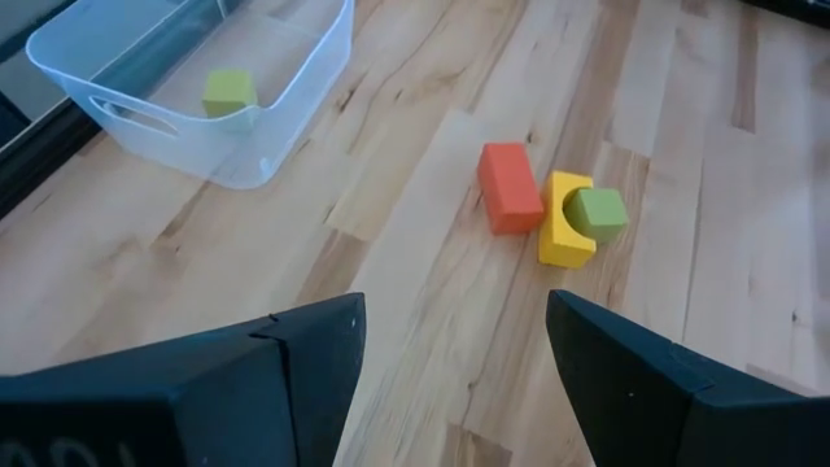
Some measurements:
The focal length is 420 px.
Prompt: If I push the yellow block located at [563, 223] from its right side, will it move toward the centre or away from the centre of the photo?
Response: toward the centre

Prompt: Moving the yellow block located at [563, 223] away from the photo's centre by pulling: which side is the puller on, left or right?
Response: right

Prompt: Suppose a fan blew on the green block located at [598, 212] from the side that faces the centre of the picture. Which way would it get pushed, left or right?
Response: right

